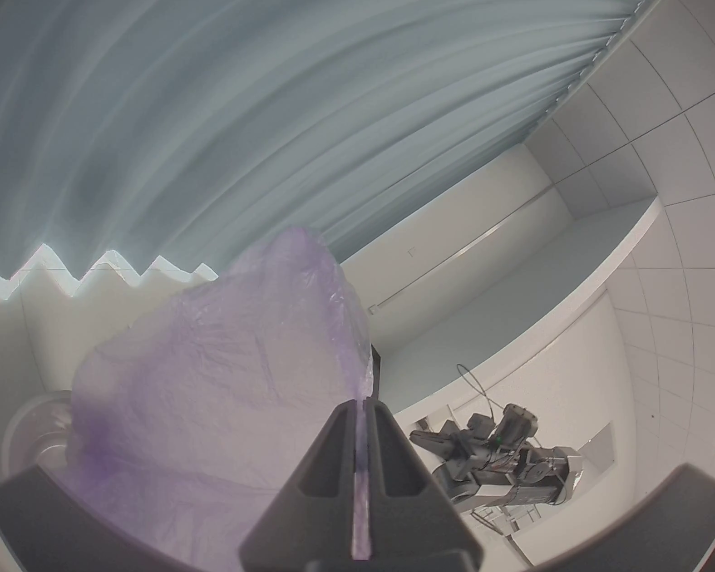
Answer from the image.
Give the depth of the spot at pixel (529, 265) relative to the camera. No need to be exact.
195 cm
Give the depth of the spot at pixel (482, 285) relative to the camera. No need to be exact.
222 cm
Give the depth of the spot at pixel (392, 368) relative to the camera. No need to be exact.
203 cm
Give the depth of the spot at pixel (518, 198) relative to the camera. No need to be exact.
202 cm
Give the depth of the spot at pixel (538, 142) relative to the camera. No need to be exact.
175 cm
Give the depth of the spot at pixel (372, 95) relative to the camera. No need to be exact.
52 cm
